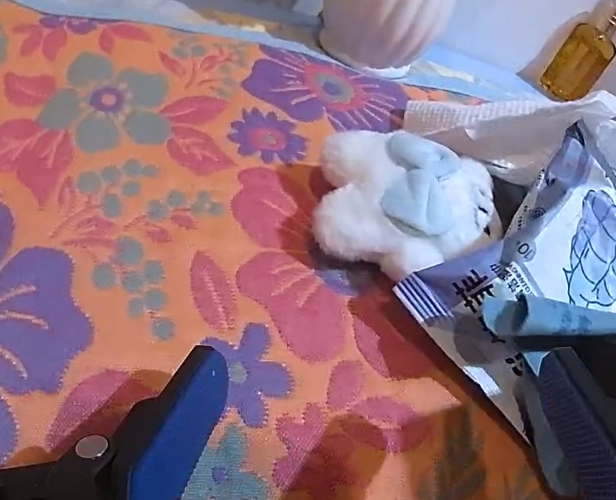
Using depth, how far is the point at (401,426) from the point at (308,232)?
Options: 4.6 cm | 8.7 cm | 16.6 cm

8.7 cm

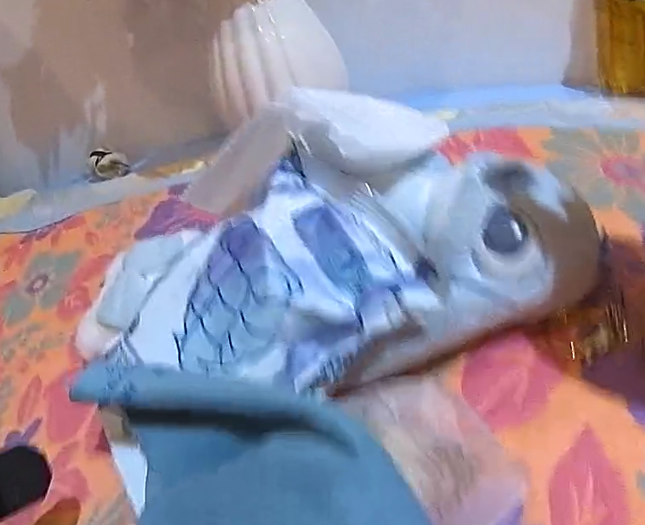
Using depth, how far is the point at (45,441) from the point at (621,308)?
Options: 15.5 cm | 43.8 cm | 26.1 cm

26.1 cm

